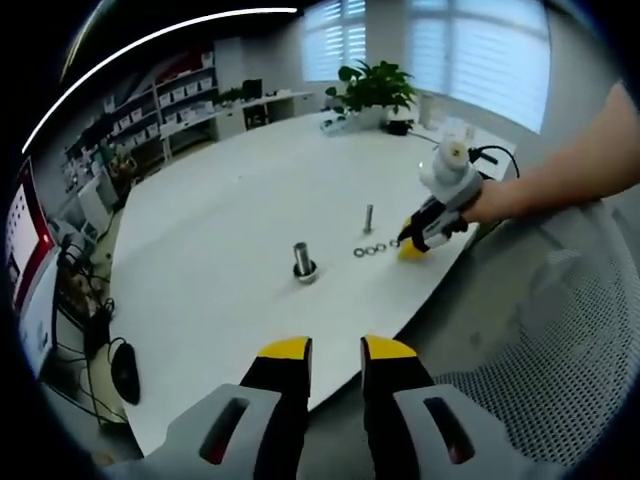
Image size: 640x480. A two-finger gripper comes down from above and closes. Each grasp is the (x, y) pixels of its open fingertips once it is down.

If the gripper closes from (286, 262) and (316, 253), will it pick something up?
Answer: Yes

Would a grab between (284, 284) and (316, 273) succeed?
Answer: No

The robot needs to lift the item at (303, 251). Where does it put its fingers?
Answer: [[288, 266], [317, 255]]

